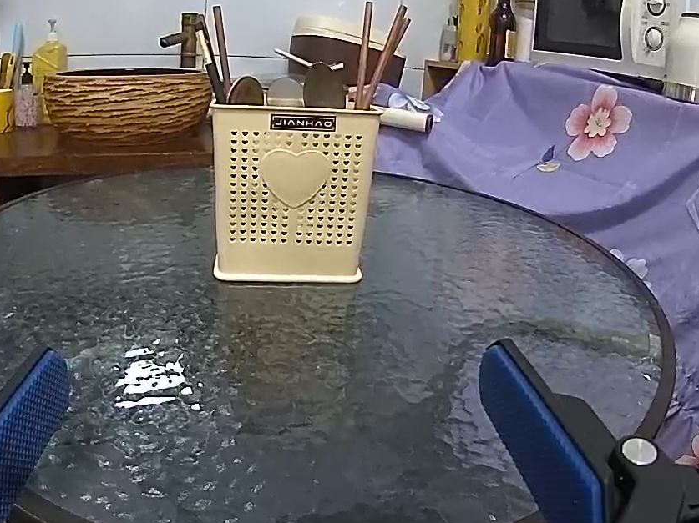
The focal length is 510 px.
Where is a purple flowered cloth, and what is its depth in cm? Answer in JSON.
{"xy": [653, 173], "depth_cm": 70.4}
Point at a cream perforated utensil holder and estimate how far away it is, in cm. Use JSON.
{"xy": [291, 199], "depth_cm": 43.4}
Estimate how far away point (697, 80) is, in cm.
66.6
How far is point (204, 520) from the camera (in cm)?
20.2
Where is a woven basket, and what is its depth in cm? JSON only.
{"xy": [127, 102], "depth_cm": 95.3}
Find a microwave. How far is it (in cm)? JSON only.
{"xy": [603, 22], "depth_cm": 94.4}
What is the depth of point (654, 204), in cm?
69.0
